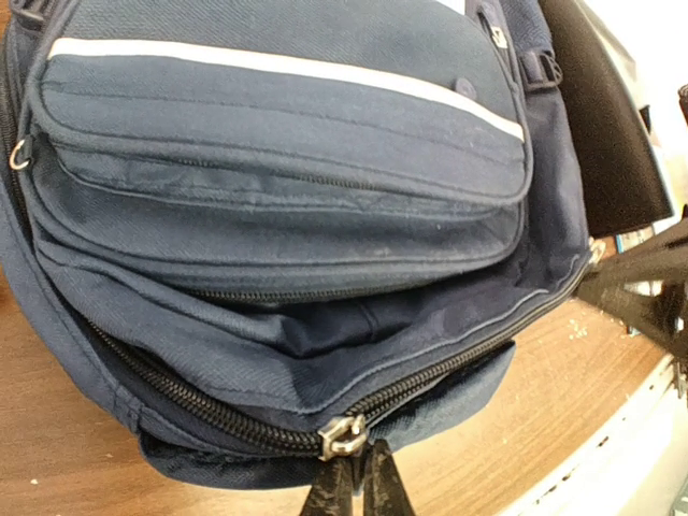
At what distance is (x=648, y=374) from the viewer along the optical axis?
33.1 centimetres

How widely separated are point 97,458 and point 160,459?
3.19 inches

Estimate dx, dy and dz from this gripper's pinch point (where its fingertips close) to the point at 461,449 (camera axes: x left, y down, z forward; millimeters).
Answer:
(-69, 64, 115)

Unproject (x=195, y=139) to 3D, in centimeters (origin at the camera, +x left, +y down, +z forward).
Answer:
(4.3, -3.6, 8.9)

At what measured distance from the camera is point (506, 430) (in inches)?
8.85

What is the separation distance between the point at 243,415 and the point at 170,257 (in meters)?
0.046

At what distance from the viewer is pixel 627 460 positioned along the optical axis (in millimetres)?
288

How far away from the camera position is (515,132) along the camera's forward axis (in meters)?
0.177

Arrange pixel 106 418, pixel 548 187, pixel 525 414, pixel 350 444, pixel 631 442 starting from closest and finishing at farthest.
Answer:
pixel 350 444
pixel 106 418
pixel 548 187
pixel 525 414
pixel 631 442

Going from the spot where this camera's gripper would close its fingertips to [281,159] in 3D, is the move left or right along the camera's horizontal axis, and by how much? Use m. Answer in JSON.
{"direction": "left", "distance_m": 0.022}

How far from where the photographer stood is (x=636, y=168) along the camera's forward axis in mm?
221

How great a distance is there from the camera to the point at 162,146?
8.5 cm

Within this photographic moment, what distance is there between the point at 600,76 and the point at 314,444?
327 mm

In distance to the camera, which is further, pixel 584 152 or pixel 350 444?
pixel 584 152

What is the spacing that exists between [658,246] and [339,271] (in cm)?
17.5

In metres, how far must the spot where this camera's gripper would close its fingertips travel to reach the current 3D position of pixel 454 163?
0.116

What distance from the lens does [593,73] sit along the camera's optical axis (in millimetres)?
225

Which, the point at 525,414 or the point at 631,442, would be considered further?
the point at 631,442

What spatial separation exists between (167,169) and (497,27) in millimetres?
248

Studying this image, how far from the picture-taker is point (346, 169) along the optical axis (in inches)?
4.50

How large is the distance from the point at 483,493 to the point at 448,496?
32 mm

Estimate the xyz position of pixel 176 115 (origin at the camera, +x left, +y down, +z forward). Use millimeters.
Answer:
(49, -43, 86)

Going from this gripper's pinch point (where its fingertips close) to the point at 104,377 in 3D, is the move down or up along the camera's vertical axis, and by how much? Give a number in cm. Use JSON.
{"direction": "up", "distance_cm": 2.3}

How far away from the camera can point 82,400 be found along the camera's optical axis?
132mm

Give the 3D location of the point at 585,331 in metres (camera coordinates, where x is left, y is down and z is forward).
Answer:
(-0.211, 0.057, 0.279)

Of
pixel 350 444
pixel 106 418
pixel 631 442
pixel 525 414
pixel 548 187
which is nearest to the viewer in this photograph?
pixel 350 444
